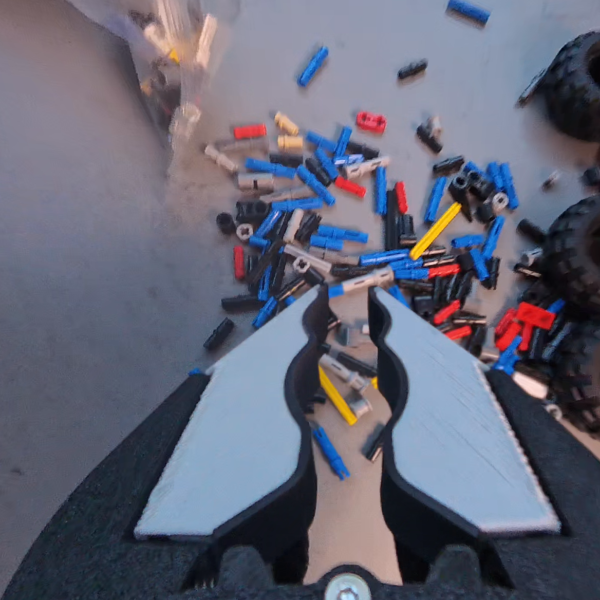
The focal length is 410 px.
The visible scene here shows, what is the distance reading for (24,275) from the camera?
0.652 ft

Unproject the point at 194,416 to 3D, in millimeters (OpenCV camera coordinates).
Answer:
(-21, 24, 85)

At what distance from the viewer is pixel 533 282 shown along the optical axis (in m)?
0.189

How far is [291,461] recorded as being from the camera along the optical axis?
7.3cm

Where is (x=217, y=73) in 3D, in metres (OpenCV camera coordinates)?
(-0.040, -0.113, 0.226)

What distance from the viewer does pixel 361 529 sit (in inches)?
6.50

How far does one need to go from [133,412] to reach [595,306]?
0.676 ft

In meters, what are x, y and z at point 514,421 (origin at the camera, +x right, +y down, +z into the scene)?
(0.043, 0.024, 0.076)

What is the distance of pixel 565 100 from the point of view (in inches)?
7.84

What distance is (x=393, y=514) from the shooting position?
0.231ft

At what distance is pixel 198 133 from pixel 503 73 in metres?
0.167

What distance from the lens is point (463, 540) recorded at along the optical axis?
0.191 ft

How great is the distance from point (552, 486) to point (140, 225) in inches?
7.60

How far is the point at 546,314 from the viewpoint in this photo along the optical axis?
178mm

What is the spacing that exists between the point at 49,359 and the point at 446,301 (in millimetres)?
175

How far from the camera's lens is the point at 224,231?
0.199m
